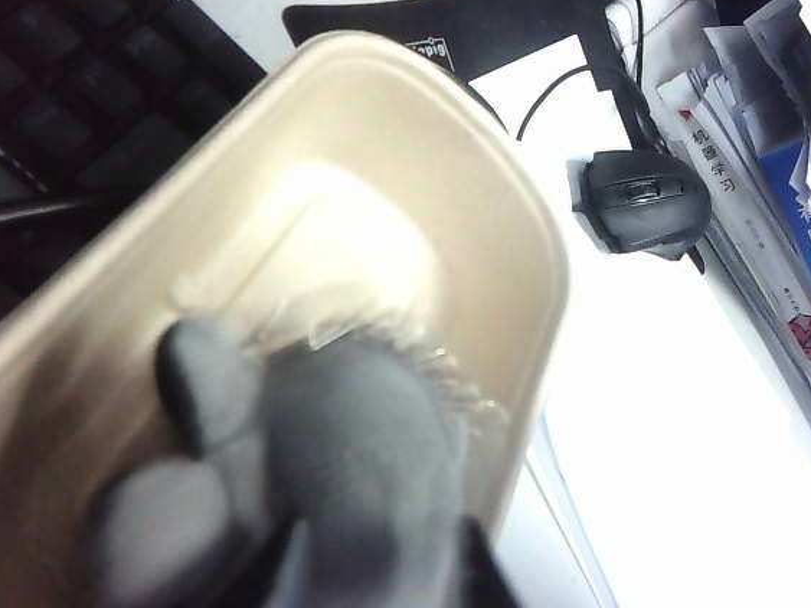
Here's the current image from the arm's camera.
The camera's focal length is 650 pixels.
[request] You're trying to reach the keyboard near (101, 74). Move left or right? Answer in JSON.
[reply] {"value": "left"}
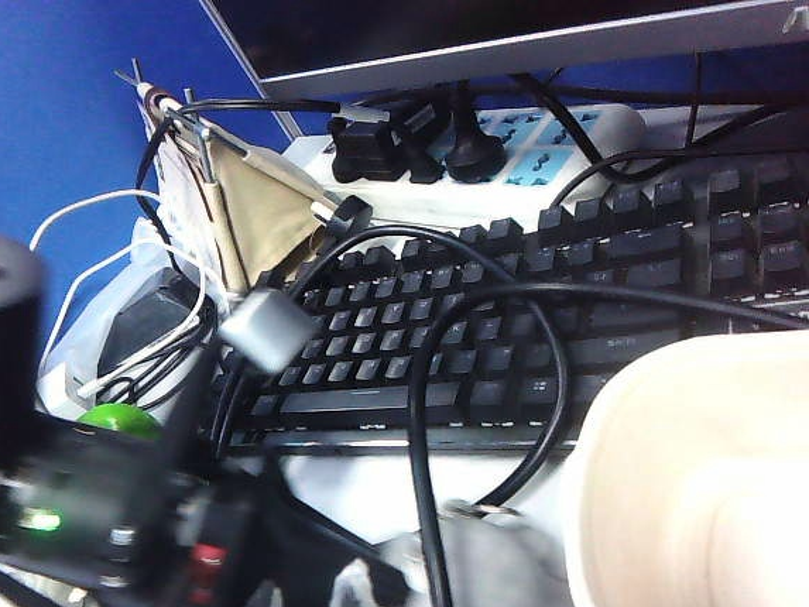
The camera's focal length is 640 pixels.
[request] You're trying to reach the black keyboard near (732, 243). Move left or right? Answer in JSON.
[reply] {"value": "right"}
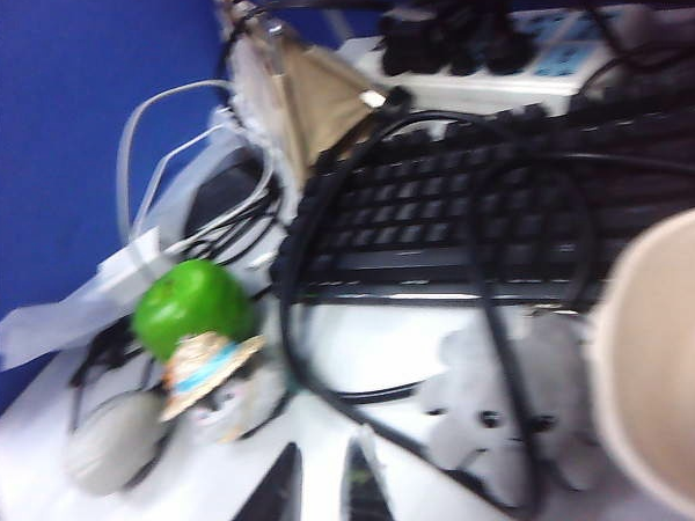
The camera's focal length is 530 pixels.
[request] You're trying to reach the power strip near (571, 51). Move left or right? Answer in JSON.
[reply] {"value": "right"}
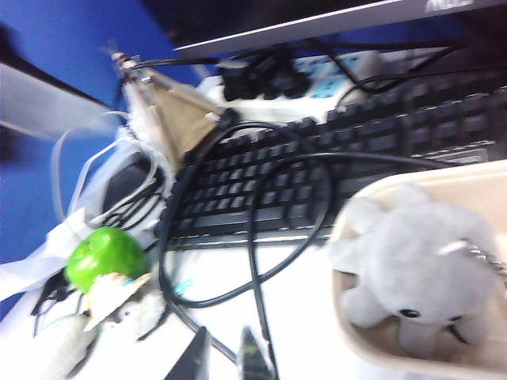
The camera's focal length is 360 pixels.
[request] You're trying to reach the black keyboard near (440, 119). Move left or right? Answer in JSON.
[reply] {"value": "right"}
